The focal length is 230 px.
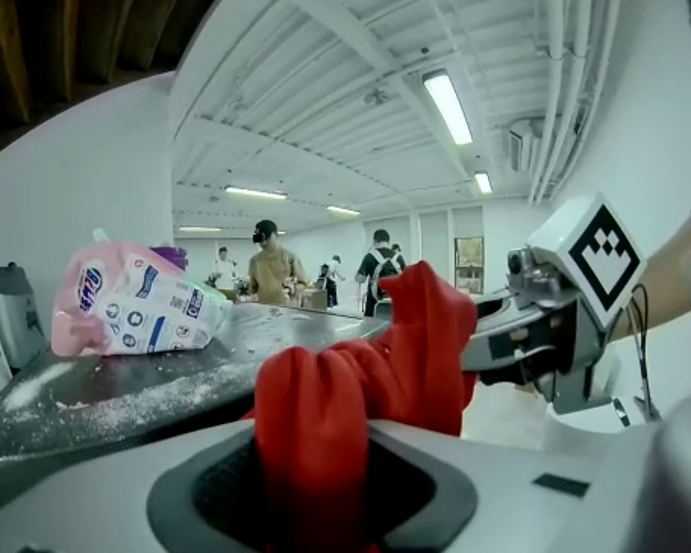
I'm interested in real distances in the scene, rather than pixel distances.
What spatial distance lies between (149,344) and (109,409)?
143 millimetres

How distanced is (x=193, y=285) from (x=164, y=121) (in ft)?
5.907

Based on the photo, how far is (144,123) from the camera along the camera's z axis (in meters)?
1.063

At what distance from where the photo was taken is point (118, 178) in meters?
0.965

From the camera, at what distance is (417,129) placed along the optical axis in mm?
2581

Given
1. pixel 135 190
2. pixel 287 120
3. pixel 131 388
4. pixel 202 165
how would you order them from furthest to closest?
pixel 202 165
pixel 287 120
pixel 135 190
pixel 131 388

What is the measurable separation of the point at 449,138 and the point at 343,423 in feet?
10.409

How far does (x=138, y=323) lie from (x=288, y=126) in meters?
2.845

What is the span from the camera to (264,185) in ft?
12.883

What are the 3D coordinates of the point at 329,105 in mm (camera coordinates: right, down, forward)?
(-101, -1759, 2097)

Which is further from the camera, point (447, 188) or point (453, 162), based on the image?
point (447, 188)

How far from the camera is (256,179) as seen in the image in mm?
3643

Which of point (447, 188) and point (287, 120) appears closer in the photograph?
point (287, 120)

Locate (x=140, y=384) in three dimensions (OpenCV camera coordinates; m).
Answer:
(-0.206, 0.107, 0.158)

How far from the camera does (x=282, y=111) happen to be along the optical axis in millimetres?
2089

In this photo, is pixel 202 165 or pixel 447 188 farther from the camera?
pixel 447 188

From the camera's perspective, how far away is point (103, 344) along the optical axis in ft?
0.670

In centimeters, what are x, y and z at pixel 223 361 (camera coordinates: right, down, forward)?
(-14.4, 10.0, 23.3)

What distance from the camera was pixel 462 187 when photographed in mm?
4249

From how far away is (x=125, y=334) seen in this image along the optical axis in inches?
8.48

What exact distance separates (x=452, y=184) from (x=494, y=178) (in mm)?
789

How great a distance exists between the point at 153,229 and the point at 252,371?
63.95 inches

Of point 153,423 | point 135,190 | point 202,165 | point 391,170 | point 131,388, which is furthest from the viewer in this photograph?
point 391,170
